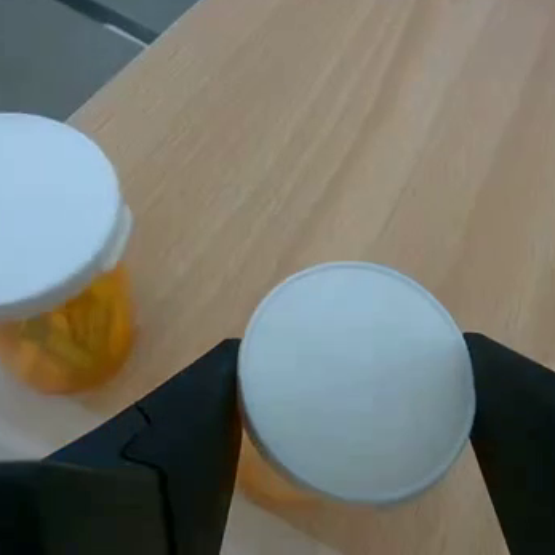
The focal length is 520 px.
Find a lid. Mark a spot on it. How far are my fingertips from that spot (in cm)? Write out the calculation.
Where the fingertips would meet: pixel (349, 362), depth ≈ 11.0 cm
Lid: pixel (354, 357), depth ≈ 9.2 cm
Forward = object depth - fingertip depth = 9.2 - 11.0 = -1.8 cm
Right of the fingertips ≈ -0.1 cm
Down from the fingertips ≈ -0.4 cm
Total distance = √(forward² + right² + down²) = √((-1.8)² + (-0.1)² + (-0.4)²) = 1.8 cm
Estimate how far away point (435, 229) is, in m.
0.187
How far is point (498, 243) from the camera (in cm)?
19.0
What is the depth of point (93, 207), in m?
0.095
